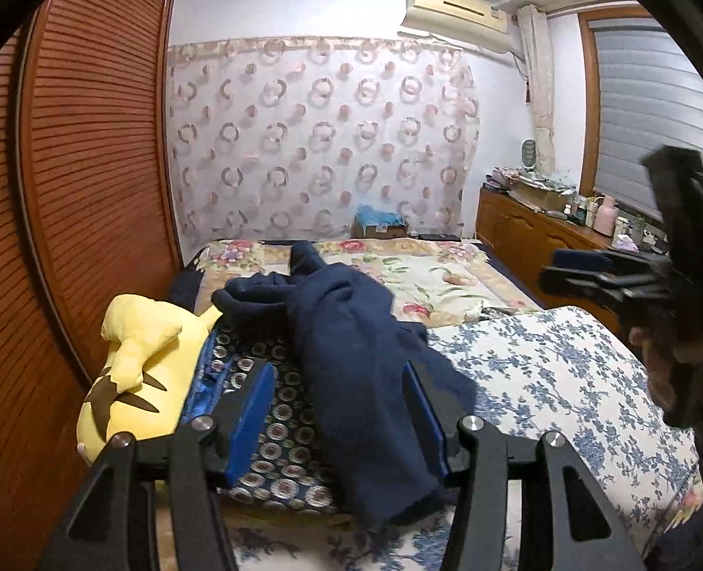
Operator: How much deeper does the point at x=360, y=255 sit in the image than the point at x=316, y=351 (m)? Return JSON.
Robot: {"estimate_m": 1.15}
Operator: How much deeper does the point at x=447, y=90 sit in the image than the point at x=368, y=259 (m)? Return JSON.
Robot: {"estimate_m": 0.39}
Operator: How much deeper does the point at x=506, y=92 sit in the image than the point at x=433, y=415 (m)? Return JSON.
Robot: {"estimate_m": 1.67}
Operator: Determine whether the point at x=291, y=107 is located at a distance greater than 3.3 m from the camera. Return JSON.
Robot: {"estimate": false}
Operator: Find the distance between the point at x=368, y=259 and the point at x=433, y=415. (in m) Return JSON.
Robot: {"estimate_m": 1.25}
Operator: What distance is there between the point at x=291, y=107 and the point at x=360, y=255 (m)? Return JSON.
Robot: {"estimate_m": 1.17}
